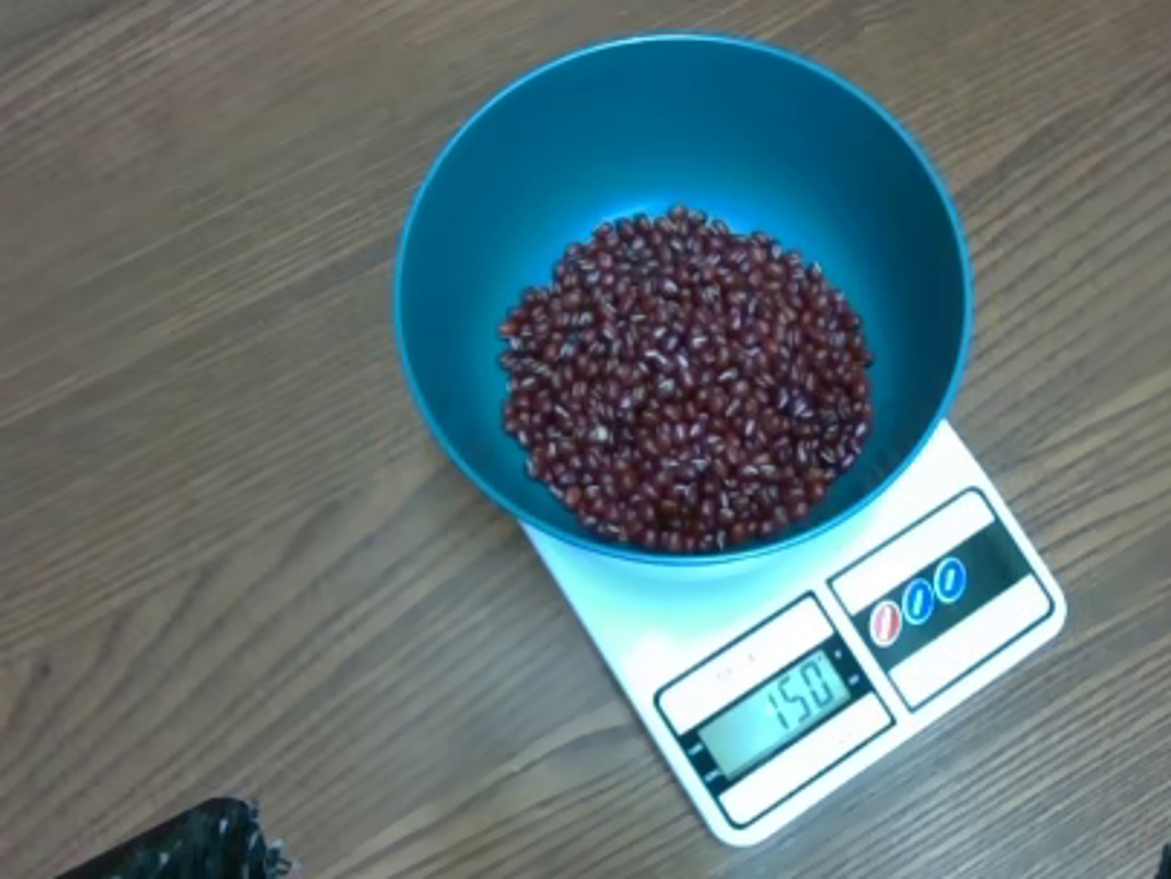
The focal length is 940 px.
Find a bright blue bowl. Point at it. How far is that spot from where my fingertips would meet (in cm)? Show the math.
Where the fingertips would meet: pixel (719, 854), depth ≈ 9.5 cm
Bright blue bowl: pixel (709, 125), depth ≈ 31.8 cm
Ahead = object depth - fingertip depth = 31.8 - 9.5 = 22.3 cm
Right of the fingertips ≈ -0.6 cm
Down from the fingertips ≈ -16.8 cm
Straight-line distance = sqrt(ahead^2 + right^2 + down^2) = sqrt(22.3^2 + (-0.6)^2 + (-16.8)^2) = 27.9 cm
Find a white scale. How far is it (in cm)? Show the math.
Pixel: (793, 654)
Opposite edges: (628, 696), (982, 470)
Apparent size = sqrt((982 - 628)^2 + (696 - 470)^2) = 420 px
True size ≈ 15.2 cm
Depth = focal length * true size / apparent size = 940 * 15.2 / 420 = 34.0 cm
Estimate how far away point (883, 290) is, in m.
0.320
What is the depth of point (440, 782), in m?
0.332
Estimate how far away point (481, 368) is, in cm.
31.6
